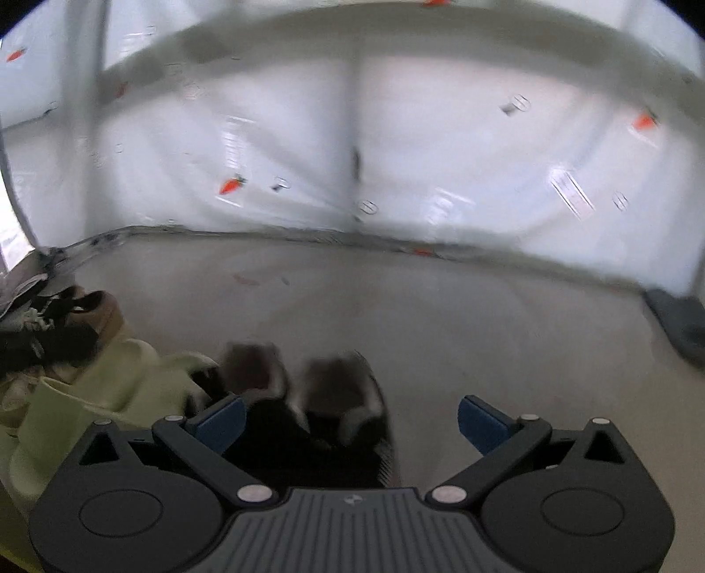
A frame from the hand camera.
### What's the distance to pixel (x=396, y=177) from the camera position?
Approx. 59 cm

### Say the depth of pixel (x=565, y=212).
Approx. 52 cm

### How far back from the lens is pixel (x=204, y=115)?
Approx. 60 cm

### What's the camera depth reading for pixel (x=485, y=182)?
Approx. 55 cm

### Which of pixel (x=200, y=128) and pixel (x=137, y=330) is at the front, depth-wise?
Pixel (x=137, y=330)

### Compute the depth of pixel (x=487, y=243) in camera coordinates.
Approx. 62 cm

